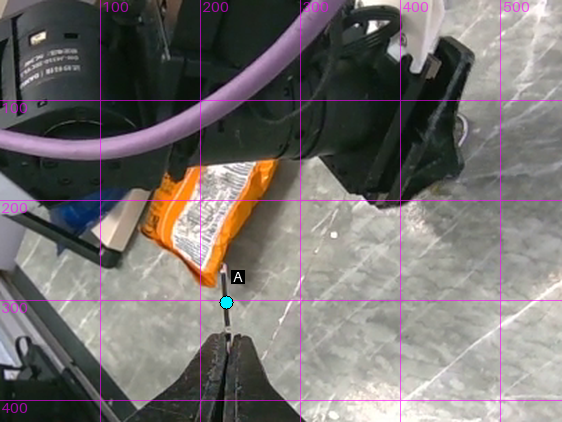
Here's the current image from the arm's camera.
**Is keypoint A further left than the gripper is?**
yes

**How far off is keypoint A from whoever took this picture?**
Approximately 20.0 inches.

